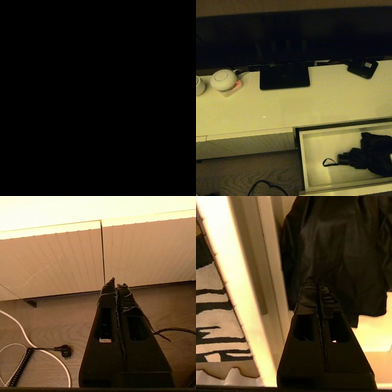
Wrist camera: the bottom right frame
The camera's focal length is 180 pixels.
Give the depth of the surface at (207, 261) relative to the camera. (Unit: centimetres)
approx. 55.2 centimetres
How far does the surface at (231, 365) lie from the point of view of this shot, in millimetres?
approx. 841 millimetres
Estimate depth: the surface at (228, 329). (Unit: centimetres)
approx. 71.2 centimetres
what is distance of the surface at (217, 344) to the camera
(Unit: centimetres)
approx. 75.7 centimetres
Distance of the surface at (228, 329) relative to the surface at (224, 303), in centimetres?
approx. 12.4 centimetres
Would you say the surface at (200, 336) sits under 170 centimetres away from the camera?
yes
